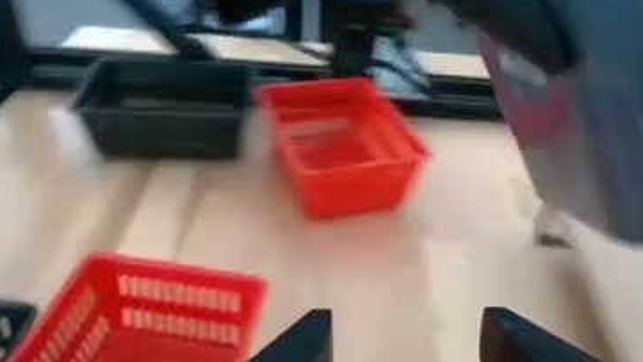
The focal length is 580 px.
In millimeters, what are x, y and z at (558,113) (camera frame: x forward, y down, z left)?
(178, -21, -74)

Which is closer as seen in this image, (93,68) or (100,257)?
(100,257)

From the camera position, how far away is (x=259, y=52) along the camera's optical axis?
721 mm

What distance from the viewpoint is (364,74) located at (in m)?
0.622

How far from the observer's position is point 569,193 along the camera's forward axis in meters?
0.192

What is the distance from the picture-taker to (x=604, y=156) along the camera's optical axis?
16.6 cm

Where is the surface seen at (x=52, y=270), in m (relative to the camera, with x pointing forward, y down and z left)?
(0.414, 0.064, 0.191)

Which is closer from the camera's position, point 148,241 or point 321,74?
point 148,241

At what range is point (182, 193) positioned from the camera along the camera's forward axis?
1.631 ft

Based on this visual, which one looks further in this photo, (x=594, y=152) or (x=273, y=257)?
(x=273, y=257)

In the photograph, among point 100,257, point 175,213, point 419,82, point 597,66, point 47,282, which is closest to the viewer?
point 597,66

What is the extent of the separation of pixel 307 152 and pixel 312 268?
6.25 inches

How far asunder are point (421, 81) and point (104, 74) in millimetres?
329

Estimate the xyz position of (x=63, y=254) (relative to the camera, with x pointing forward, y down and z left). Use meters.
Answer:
(0.428, 0.054, 0.189)

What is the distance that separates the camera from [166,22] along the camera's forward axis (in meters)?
0.600

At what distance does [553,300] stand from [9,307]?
35.4 cm

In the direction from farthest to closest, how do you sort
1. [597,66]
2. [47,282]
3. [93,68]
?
[93,68] → [47,282] → [597,66]

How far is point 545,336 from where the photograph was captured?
0.087 meters

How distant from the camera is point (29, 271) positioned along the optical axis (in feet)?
1.352

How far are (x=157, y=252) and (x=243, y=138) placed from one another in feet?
0.468

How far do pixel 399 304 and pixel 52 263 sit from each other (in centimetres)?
25.2

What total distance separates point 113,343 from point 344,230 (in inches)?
7.62

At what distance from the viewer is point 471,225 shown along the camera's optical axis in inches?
18.85
